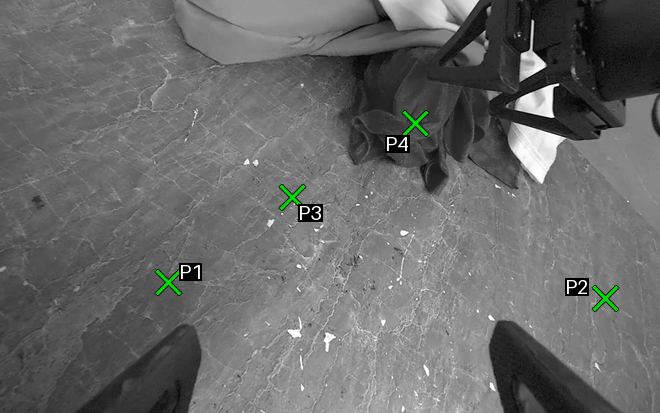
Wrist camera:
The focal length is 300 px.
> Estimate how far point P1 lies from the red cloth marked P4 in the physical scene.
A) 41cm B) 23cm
B) 23cm
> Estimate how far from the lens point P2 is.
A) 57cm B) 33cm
B) 33cm
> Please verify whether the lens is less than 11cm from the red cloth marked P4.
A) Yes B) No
B) No
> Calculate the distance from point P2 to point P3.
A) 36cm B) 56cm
A) 36cm
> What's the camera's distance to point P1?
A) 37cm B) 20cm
B) 20cm
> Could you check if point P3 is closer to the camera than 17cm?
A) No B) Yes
A) No
